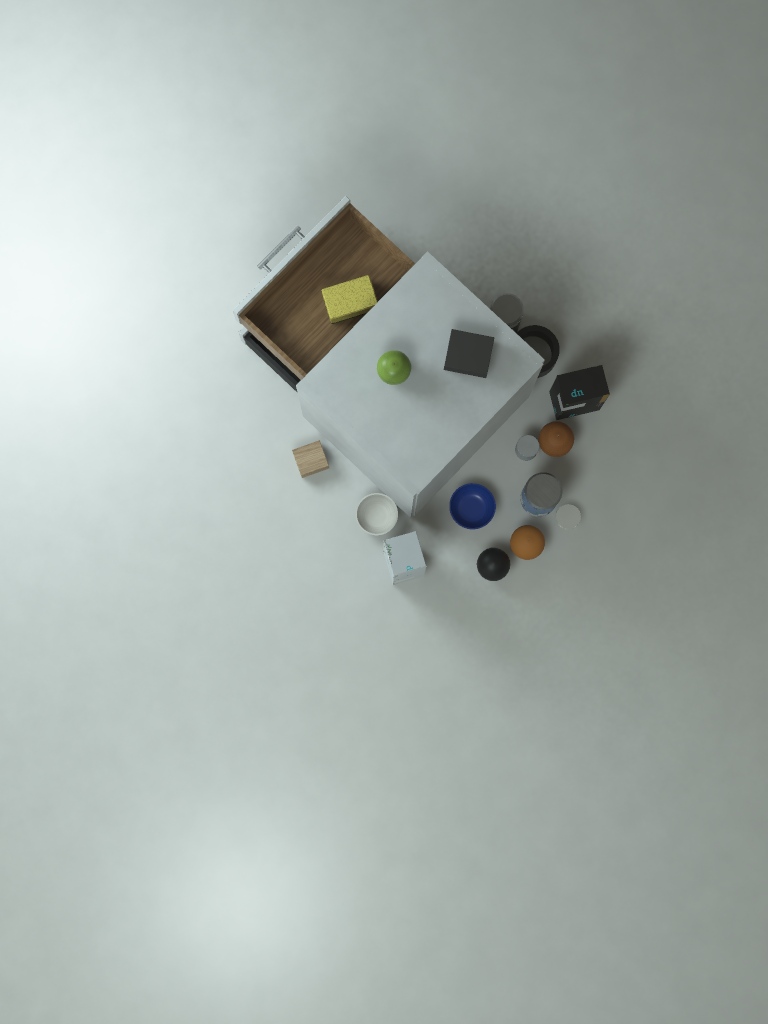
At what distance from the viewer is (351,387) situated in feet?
10.59

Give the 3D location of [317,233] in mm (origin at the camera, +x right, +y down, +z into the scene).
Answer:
(-125, -525, 3288)

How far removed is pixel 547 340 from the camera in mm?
3536

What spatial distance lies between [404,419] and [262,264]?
1.352 feet

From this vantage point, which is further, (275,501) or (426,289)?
(275,501)

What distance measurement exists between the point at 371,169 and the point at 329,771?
1.23 m

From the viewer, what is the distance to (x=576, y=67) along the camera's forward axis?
3632 mm

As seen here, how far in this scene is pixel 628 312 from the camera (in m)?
3.56

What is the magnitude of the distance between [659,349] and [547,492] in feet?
1.34

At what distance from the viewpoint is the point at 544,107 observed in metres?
3.62

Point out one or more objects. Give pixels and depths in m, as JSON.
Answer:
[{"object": "sponge", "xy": [349, 299], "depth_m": 3.304}]

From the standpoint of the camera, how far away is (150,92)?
3.62 meters

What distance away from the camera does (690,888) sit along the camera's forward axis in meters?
3.41

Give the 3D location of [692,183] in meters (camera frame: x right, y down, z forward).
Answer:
(0.637, -0.678, 3.599)

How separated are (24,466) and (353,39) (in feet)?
3.67

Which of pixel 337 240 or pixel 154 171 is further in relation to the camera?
pixel 154 171

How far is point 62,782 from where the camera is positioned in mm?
3432
